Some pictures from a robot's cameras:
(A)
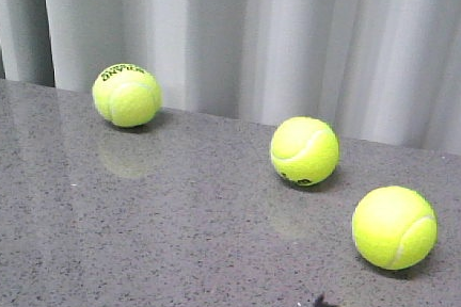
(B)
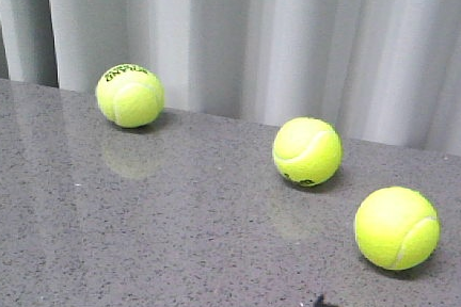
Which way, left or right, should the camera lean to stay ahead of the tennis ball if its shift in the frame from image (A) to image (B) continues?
Left
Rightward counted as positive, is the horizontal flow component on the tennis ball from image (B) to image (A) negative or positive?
Positive
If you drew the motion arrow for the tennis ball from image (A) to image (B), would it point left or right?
Left
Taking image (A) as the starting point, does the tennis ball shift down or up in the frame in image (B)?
Up
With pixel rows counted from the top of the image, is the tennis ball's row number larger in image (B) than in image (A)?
No
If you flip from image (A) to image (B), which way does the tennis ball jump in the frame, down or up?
Up
